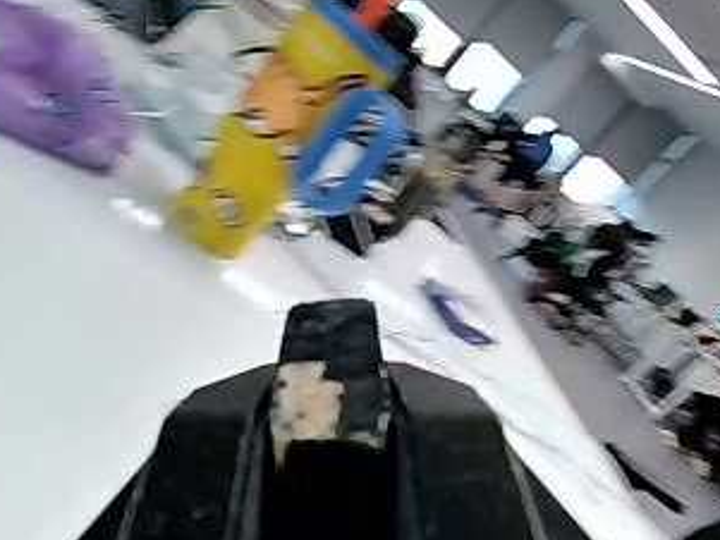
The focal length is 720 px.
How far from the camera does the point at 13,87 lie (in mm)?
482

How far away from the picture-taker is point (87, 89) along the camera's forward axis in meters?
0.52

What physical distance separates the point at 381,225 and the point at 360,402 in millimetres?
795

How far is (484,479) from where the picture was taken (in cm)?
6.6

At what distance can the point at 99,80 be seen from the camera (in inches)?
20.51

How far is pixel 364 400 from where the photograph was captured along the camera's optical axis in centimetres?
7.7

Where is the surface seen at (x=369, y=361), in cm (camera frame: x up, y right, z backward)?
(-1.1, 0.1, -8.5)

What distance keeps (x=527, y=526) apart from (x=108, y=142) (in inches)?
21.00

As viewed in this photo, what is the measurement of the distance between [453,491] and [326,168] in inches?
19.61

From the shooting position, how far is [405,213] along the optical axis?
1.06 m

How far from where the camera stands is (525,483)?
66 mm

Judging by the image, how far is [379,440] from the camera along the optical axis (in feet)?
0.23

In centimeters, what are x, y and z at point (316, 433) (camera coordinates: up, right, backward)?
(-1.7, -0.4, -7.2)

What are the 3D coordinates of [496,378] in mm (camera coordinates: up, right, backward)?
(-131, 162, -861)

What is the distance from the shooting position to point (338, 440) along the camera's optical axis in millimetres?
71
